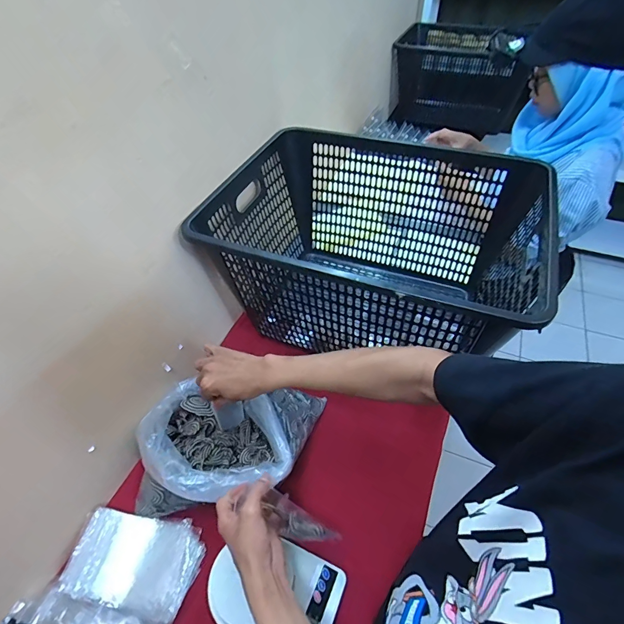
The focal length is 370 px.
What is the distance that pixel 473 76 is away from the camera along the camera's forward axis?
5.443 ft

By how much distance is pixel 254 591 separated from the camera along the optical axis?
393 millimetres

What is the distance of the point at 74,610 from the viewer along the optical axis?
511 mm

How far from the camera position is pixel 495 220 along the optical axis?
77.0cm

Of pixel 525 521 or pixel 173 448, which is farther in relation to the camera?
pixel 173 448

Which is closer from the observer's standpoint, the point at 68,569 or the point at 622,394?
the point at 622,394

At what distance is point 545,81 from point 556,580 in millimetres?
927

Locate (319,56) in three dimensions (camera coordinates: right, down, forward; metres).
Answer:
(0.026, -0.872, 1.269)

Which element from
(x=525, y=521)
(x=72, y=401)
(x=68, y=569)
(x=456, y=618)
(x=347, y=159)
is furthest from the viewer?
(x=347, y=159)

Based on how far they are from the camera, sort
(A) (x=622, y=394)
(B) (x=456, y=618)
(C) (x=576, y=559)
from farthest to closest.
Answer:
(B) (x=456, y=618) → (A) (x=622, y=394) → (C) (x=576, y=559)

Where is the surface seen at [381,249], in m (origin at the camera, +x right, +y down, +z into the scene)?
(0.176, -0.159, 0.937)

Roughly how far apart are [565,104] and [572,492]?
2.721 ft

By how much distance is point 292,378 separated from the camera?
542 mm

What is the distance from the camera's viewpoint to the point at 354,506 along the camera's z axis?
622 mm

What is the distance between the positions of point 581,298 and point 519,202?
1794 mm

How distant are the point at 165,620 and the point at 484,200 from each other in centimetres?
89.6

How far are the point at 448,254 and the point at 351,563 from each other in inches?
26.04

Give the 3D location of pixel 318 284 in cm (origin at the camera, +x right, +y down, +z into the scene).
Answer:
(0.9, -4.2, 56.0)

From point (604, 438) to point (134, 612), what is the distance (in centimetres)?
62.4

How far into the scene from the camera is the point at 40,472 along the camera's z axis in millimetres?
572

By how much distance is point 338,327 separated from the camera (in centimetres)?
63.5

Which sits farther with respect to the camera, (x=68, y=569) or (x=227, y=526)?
(x=68, y=569)

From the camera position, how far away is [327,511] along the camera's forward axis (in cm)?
60.0
